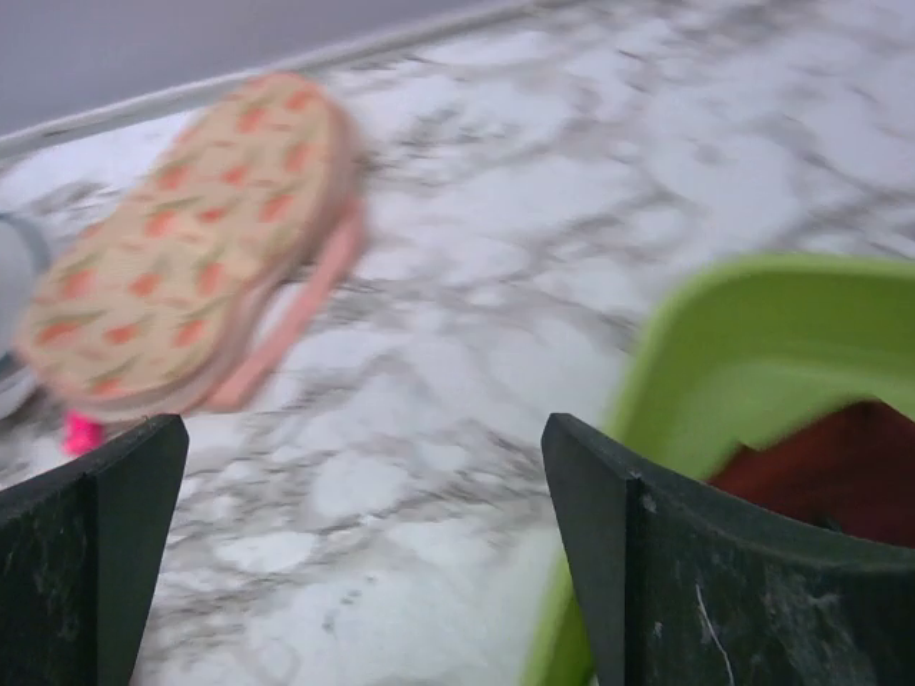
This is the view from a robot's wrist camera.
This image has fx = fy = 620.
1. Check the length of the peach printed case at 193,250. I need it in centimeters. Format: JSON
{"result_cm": 31.5}
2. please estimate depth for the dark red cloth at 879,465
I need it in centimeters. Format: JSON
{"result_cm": 25.6}
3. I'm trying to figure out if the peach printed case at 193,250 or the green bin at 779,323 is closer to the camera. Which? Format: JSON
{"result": "green bin"}
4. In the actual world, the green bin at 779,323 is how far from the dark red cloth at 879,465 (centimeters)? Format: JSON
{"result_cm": 8.8}
